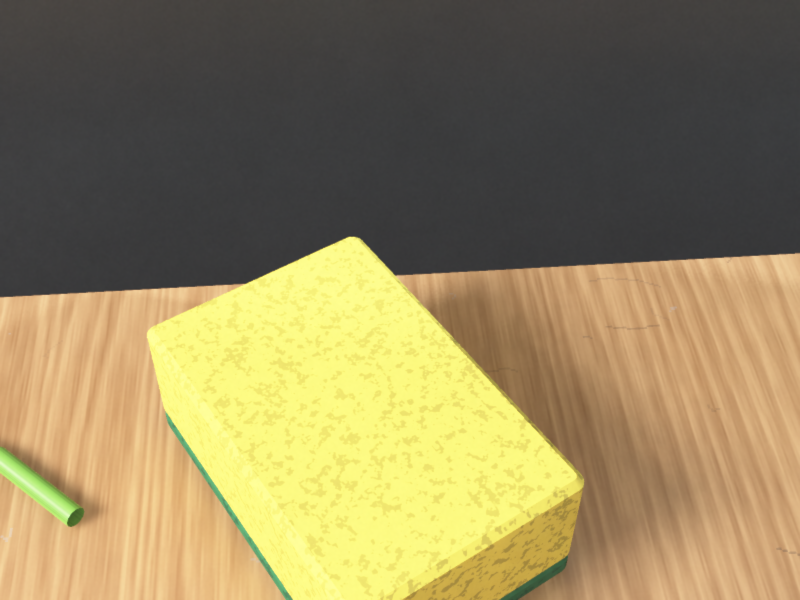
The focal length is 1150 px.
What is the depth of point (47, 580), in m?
0.296
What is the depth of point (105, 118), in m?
0.424
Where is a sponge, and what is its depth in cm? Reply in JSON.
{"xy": [362, 439], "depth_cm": 27.8}
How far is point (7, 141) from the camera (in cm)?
42.8
